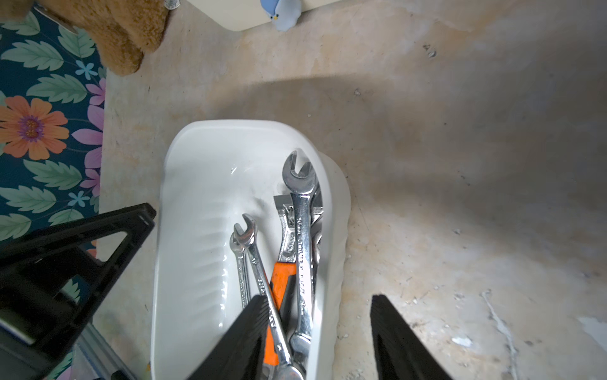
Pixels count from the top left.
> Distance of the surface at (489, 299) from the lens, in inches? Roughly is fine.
Maybe 5 in.
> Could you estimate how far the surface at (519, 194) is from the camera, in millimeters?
That's 122 mm.
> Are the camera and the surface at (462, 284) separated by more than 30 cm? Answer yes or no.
No
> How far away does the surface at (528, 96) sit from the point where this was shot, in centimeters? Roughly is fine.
Its depth is about 12 cm.
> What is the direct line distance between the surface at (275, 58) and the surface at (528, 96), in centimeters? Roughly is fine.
Looks like 19 cm.
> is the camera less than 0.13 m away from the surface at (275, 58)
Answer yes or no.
No
